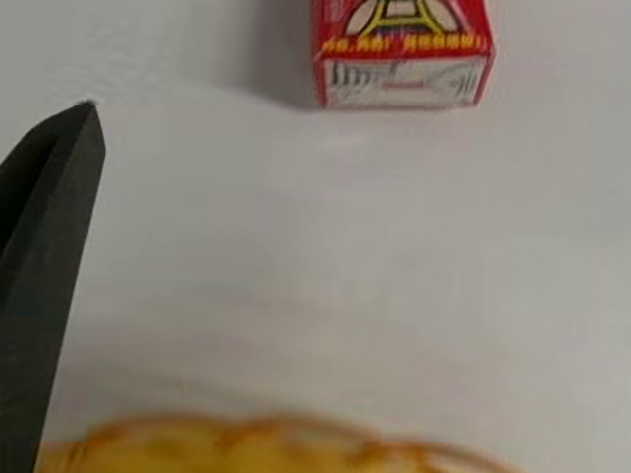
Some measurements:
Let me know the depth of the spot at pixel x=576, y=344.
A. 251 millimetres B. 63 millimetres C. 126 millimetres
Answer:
A
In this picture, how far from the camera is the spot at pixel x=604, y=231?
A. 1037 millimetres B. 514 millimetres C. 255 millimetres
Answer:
C
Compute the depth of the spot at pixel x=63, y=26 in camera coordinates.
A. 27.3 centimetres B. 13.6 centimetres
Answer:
A
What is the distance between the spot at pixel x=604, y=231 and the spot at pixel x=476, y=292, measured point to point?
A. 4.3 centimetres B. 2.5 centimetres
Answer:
A
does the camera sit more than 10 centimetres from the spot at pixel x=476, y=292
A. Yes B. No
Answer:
A
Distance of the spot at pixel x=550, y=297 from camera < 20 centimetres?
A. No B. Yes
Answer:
A
